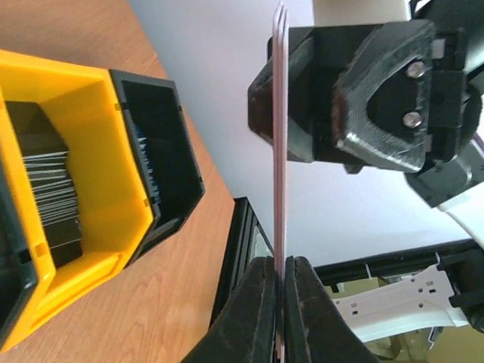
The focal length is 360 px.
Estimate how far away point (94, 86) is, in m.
0.305
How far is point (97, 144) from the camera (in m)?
0.311
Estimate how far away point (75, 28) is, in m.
0.401
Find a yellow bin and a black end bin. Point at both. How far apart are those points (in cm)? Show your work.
Yellow bin: at (77, 97), depth ≈ 30.9 cm
Black end bin: at (148, 101), depth ≈ 41.6 cm
Difference across the image ≈ 2.7 cm
Depth difference = 41.6 − 30.9 = 10.7 cm
Total distance = √(difference across the image² + depth difference²) = √(2.7² + 10.7²) = 11.0 cm
